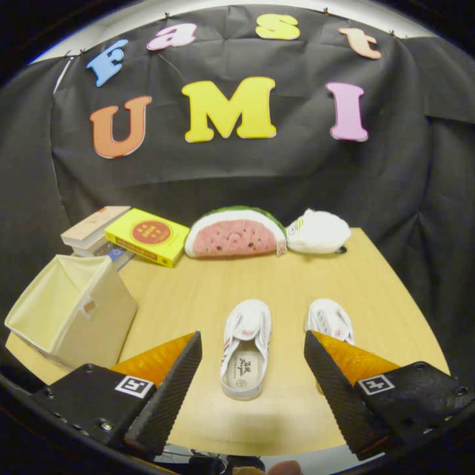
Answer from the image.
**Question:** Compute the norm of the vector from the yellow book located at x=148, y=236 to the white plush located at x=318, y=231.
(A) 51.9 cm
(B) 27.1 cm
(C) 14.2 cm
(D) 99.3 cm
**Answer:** A

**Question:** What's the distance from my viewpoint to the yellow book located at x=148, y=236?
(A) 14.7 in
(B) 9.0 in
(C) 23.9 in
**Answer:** C

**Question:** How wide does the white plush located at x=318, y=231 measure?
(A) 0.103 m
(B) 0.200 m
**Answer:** B

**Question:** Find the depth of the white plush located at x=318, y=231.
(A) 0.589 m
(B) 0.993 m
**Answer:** A

